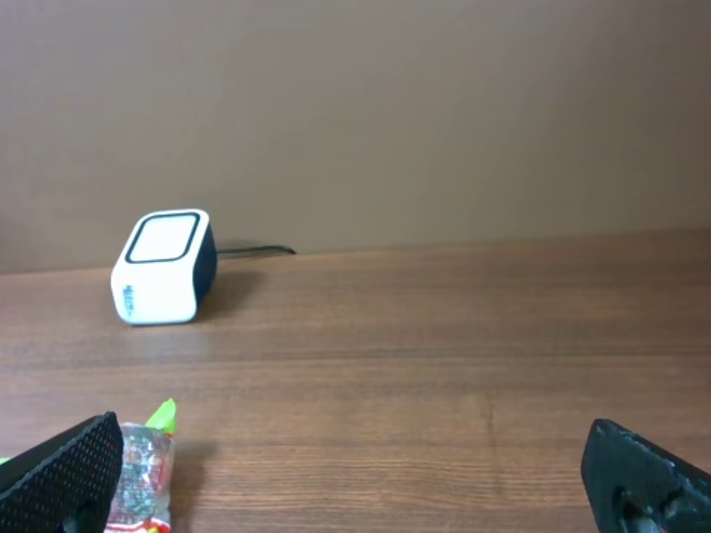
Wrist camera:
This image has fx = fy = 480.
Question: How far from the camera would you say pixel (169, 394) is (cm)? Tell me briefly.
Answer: Pixel (169, 394) has a depth from the camera of 40.6cm.

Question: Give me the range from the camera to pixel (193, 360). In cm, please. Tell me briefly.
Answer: Measured from the camera, pixel (193, 360) is 44.7cm away.

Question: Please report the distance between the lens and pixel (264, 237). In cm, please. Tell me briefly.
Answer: Pixel (264, 237) lies at roughly 64.0cm from the camera.

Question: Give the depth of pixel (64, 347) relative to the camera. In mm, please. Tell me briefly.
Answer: Pixel (64, 347) lies at roughly 487mm from the camera.

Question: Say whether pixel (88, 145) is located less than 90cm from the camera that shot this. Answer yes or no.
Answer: yes

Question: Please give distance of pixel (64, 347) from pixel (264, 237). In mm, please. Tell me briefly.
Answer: Pixel (64, 347) and pixel (264, 237) are 263mm apart.

